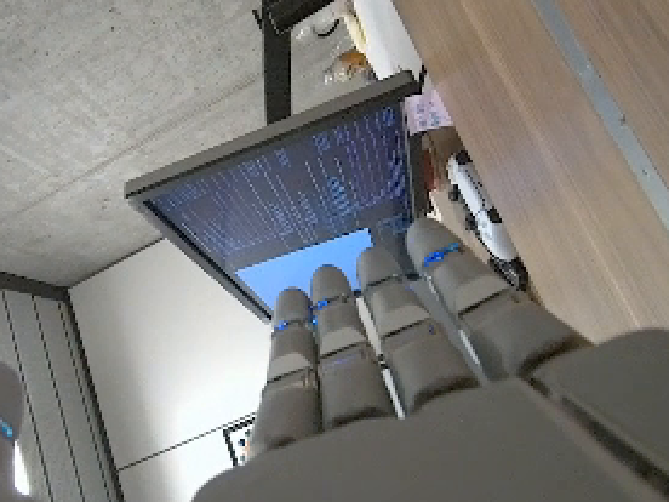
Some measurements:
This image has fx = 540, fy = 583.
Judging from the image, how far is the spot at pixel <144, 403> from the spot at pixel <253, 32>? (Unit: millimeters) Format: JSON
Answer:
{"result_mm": 1532}
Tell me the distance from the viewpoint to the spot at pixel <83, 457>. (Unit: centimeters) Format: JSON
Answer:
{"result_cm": 206.8}
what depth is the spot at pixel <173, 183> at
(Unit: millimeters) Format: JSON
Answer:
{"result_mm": 648}
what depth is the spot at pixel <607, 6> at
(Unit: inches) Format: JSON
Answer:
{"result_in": 10.9}
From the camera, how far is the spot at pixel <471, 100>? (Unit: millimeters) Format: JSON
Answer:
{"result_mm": 509}
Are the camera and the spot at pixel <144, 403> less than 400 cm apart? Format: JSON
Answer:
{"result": true}
